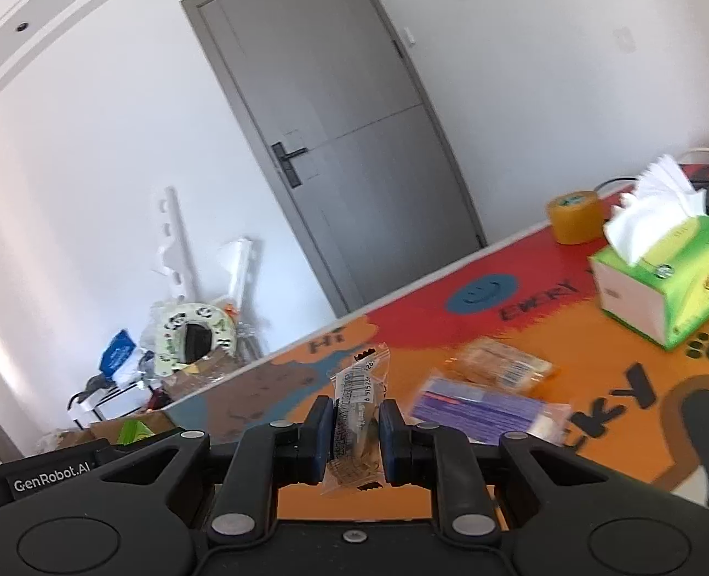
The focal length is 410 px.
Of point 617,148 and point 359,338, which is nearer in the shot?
point 359,338

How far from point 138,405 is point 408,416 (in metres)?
2.039

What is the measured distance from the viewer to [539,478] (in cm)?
6.7

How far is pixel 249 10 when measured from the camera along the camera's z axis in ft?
5.266

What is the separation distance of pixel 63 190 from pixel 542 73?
215.2 centimetres

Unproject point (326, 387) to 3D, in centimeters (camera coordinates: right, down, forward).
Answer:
(-3.1, 11.0, 44.7)

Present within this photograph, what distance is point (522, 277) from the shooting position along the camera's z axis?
1.549 ft

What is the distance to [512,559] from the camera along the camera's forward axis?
4.6cm

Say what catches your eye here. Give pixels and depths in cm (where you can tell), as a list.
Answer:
- colourful mat (617, 386): 25.1 cm
- green tissue box (672, 282): 22.9 cm
- clear-wrapped snack bar (355, 425)
- purple snack pack (480, 411): 26.2 cm
- tan cracker pack (502, 364): 30.4 cm

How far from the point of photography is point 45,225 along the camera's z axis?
67.97 inches

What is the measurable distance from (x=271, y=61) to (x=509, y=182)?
1.206 metres

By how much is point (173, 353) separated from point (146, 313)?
0.417 metres

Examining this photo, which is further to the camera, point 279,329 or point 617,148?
point 279,329

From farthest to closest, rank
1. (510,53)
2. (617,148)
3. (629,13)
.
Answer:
(510,53) > (617,148) > (629,13)

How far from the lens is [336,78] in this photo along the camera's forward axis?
1760 mm

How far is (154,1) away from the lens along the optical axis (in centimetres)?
150.9

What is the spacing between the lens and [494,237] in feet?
6.208

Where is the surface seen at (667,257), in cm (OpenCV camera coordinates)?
(23.9, -2.7, 24.7)
